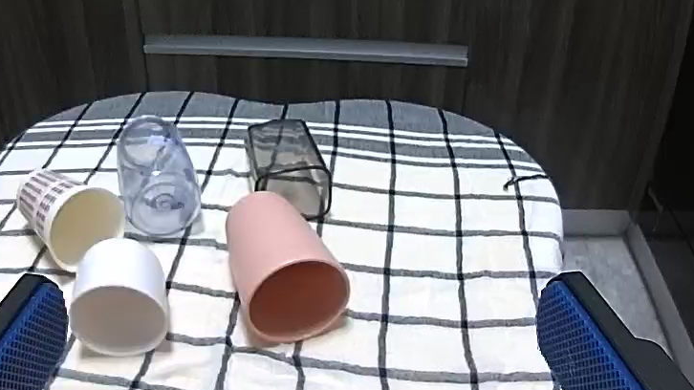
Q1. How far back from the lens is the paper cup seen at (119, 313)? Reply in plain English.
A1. 0.361 metres from the camera.

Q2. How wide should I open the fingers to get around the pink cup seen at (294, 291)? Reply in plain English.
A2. roughly 0.068 metres

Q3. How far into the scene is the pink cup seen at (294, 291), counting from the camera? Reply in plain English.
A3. It's roughly 0.415 metres from the lens.

